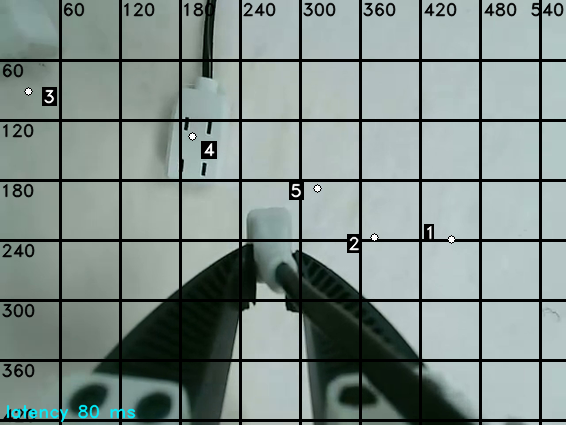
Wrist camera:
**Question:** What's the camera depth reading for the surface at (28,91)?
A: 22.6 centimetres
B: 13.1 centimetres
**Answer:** A

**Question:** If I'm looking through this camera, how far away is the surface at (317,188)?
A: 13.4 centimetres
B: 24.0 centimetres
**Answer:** B

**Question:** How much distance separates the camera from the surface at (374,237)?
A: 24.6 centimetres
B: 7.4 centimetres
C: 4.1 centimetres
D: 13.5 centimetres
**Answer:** A

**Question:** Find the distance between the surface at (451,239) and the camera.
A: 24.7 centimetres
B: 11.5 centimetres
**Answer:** A

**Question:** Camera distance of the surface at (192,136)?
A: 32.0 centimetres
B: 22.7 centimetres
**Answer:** B

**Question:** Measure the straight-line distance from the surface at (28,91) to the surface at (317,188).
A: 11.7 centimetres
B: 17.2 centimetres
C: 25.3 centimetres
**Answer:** B

